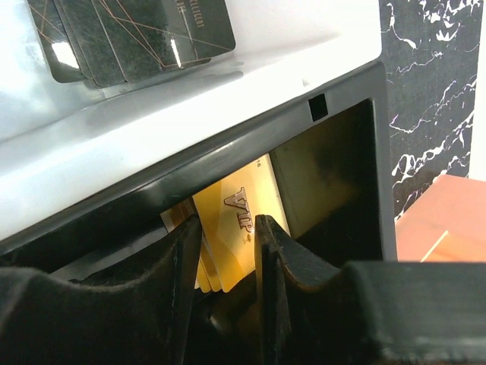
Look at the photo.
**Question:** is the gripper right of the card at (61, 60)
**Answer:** Yes

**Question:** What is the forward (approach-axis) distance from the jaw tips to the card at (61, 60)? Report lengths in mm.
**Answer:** Around 21 mm

